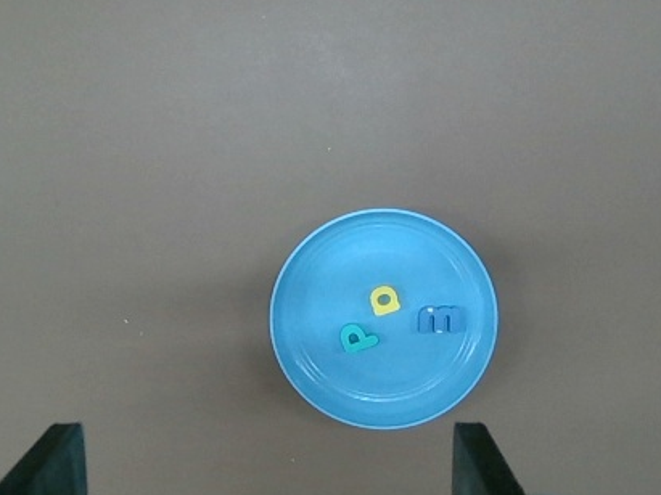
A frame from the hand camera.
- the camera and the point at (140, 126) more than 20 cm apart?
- Yep.
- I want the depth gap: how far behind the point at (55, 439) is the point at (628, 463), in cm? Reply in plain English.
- It's 45.3 cm farther away.
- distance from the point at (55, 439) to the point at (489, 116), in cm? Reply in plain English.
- It's about 47.8 cm.
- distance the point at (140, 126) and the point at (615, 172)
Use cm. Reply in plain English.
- Around 42.3 cm, point to point.
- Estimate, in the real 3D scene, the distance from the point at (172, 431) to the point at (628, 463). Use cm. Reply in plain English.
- My estimate is 42.2 cm.
